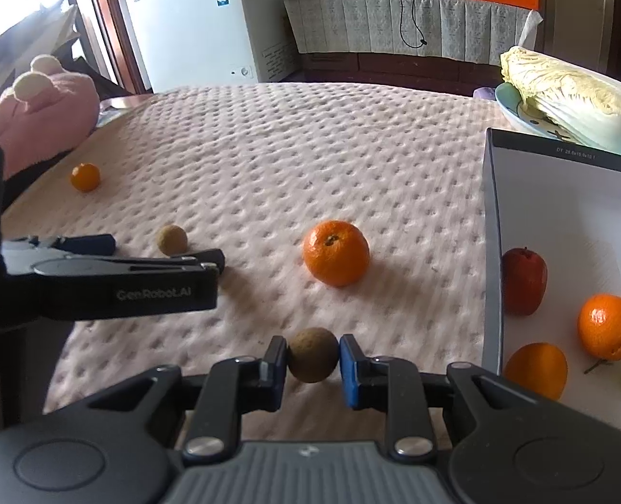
(1) Is it the case that the smaller smooth orange fruit at pixel <85, 177> lies farther from the camera than the red fruit at pixel <523, 281>? (yes/no)
Solution: Yes.
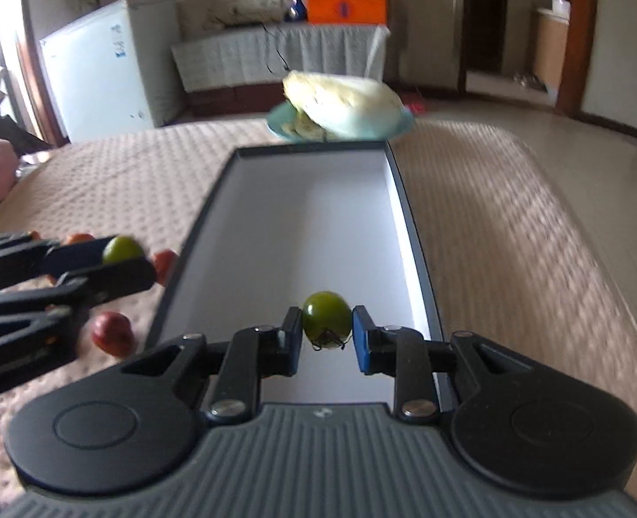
(2) Is it the case that the point at <109, 7> lies farther from the camera than the plate at pixel <278, 120>? (yes/no)
Solution: Yes.
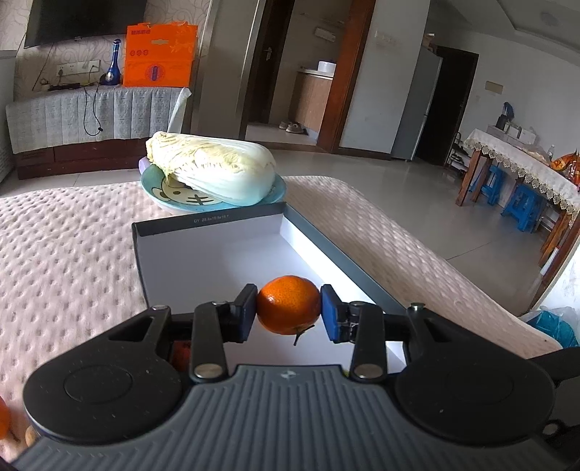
(3) Is it the case that the quilted bed at pixel <65, 253> lies farther from the camera than the cabbage at pixel <214, 164>? (yes/no)
Solution: No.
